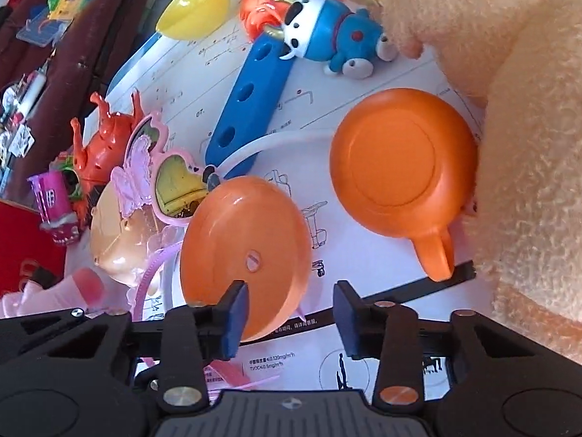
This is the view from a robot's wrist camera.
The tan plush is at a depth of 8 cm.
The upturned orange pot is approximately 7 cm in width.
